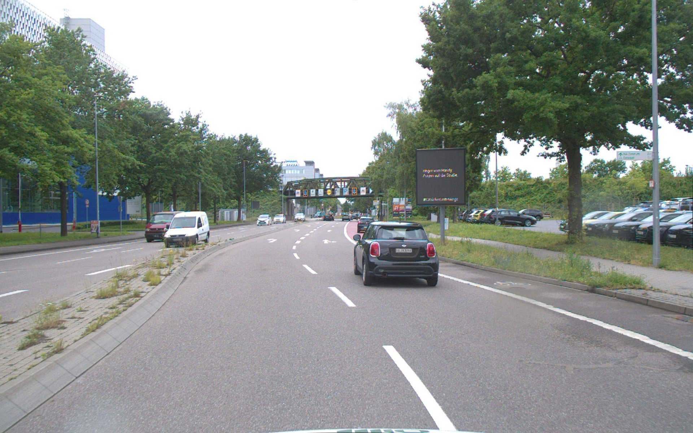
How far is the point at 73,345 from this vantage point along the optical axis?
611 centimetres

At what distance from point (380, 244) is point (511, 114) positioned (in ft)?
42.8

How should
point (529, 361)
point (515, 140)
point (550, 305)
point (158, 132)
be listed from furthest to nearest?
point (158, 132) → point (515, 140) → point (550, 305) → point (529, 361)

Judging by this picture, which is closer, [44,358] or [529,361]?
[44,358]

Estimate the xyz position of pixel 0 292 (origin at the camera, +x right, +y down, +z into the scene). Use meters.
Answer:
(-7.67, 1.66, 12.71)

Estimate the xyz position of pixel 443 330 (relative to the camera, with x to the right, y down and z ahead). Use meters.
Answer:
(1.26, 1.55, 8.07)

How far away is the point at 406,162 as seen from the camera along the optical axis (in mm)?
62623

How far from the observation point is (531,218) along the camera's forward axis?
2010 inches

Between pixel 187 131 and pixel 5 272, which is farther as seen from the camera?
pixel 187 131

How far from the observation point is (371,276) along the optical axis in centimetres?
1232

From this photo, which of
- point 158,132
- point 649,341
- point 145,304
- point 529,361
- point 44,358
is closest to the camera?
point 44,358

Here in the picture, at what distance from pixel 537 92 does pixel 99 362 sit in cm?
1913

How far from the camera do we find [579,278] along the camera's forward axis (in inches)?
533

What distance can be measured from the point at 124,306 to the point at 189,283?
15.5 feet

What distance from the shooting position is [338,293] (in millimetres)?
11632

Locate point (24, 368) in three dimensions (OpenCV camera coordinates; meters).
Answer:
(-2.95, 1.33, 5.25)

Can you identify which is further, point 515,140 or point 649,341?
point 515,140

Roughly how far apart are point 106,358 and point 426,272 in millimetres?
7360

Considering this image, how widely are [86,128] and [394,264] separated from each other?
127ft

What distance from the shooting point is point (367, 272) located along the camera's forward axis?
42.4 feet

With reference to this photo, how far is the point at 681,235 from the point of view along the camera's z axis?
887 inches

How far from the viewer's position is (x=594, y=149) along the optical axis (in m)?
27.1

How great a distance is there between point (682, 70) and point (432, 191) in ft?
39.2
